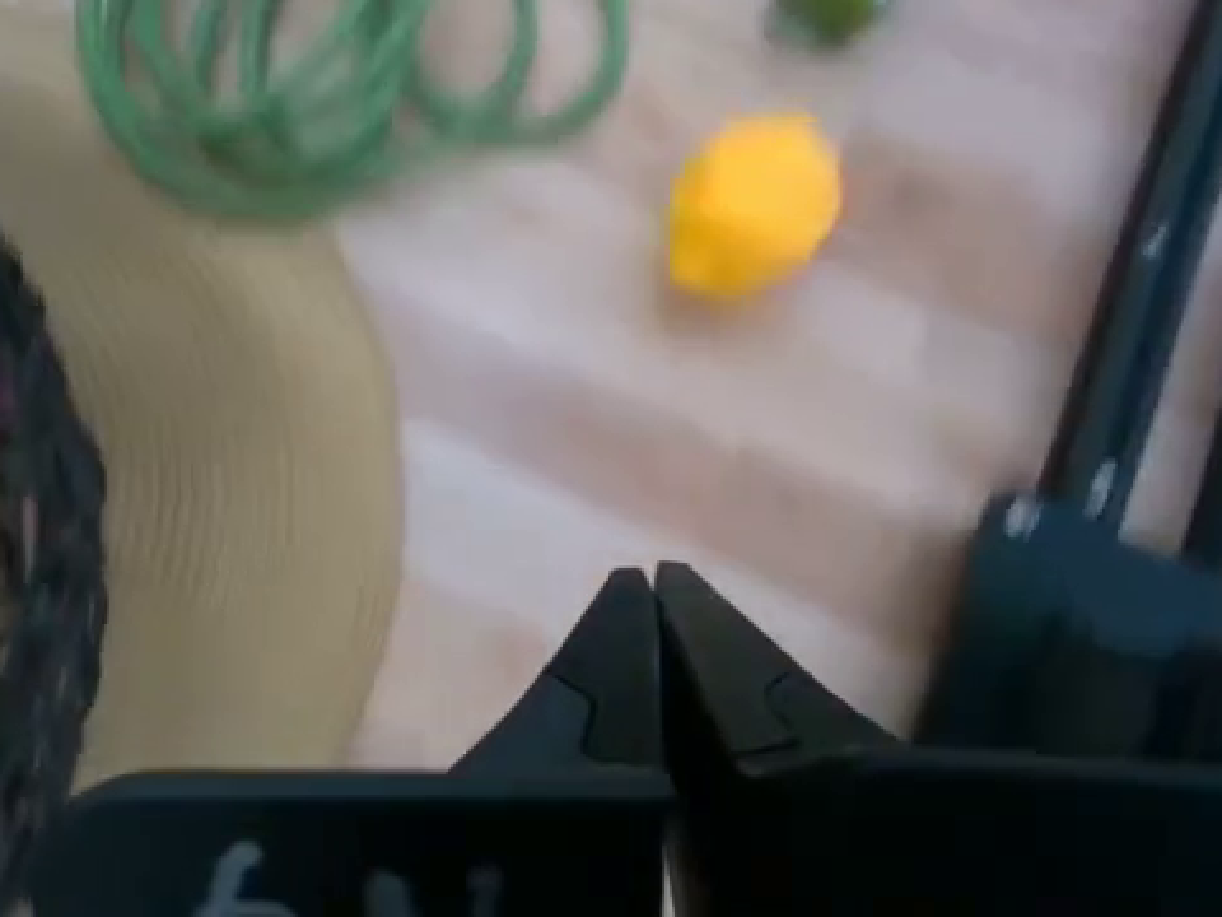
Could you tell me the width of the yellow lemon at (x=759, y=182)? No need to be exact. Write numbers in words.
Six centimetres
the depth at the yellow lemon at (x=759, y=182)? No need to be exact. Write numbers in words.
Twenty-six centimetres
